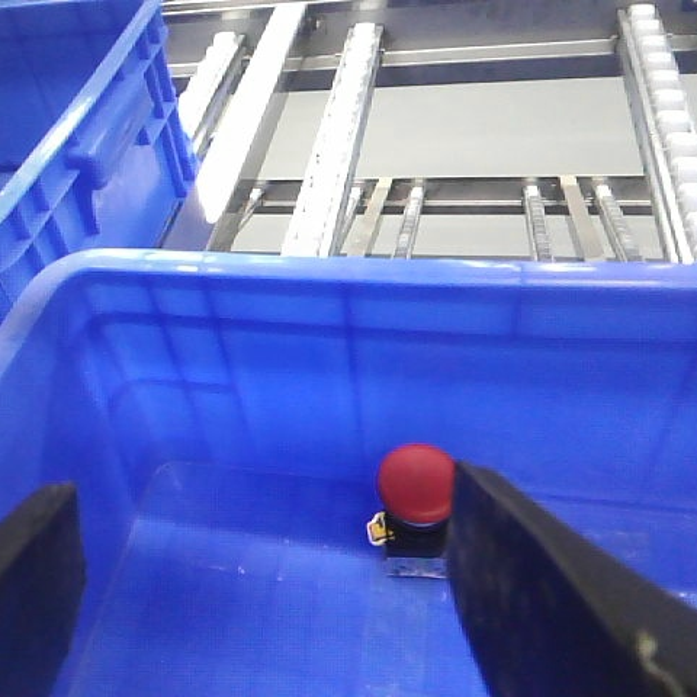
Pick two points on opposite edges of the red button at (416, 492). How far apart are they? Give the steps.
Real span ≈ 3.4 cm
Edges: (416, 445), (416, 523)
Apparent span = 523 − 445 = 78 px
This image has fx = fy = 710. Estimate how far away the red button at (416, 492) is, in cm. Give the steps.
Distance from the camera = focal length × real span / apparent span = 710 × 3.4 / 78 = 30.9 cm
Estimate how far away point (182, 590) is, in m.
0.373
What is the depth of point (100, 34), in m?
0.577
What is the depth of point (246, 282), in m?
0.304
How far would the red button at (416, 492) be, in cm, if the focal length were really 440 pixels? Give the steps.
Distance from the camera = focal length × real span / apparent span = 440 × 3.4 / 78 = 19.2 cm
